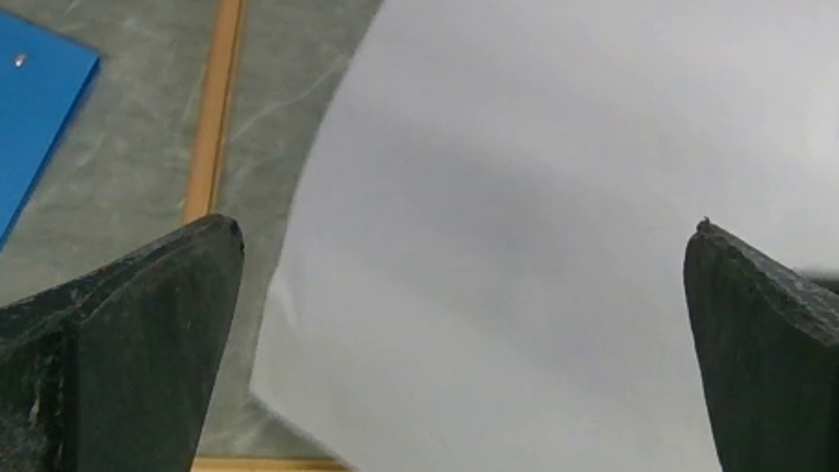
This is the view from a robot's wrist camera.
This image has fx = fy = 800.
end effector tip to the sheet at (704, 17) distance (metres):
0.23
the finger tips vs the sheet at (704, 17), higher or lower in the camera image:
lower
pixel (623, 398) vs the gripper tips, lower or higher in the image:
lower
